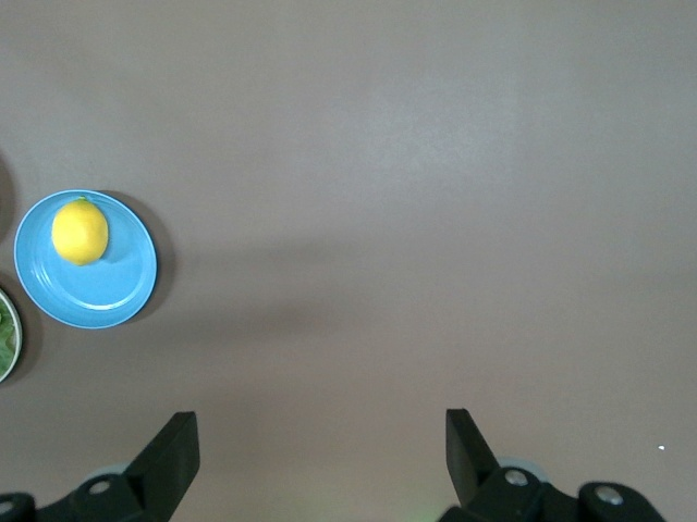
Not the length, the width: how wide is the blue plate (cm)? 19.8
